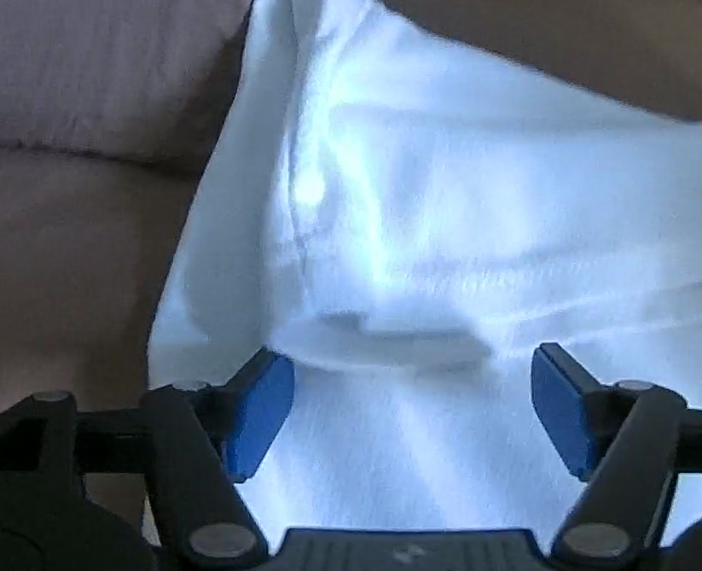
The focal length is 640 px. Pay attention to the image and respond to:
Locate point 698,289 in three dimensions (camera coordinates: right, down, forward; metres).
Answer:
(0.112, 0.003, 0.186)

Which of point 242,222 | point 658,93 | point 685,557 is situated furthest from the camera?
point 658,93

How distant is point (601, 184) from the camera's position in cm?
19.3

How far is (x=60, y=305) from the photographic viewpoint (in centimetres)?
17.3

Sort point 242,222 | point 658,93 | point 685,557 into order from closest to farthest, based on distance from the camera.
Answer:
point 685,557 < point 242,222 < point 658,93

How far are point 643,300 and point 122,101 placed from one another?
186mm

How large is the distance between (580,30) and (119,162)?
0.243 metres

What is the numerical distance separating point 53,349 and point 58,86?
9.3 centimetres

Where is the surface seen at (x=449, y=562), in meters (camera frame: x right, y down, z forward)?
(0.010, 0.029, 0.061)

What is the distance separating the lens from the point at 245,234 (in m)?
0.168

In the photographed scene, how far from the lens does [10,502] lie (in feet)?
0.220

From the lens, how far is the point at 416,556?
2.45 inches

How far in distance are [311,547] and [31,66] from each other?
0.194 meters

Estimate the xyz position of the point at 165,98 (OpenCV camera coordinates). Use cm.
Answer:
(-6.6, -6.4, 21.2)

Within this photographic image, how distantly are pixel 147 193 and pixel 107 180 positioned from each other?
15 millimetres

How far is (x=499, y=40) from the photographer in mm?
287

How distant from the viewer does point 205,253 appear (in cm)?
16.7

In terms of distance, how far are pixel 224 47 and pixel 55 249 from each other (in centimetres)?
9.0

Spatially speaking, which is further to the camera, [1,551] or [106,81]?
[106,81]

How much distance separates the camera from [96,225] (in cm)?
19.1

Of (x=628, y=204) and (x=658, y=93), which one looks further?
(x=658, y=93)

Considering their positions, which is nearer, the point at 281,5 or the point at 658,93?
the point at 281,5

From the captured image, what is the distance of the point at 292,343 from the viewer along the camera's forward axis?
16.0cm
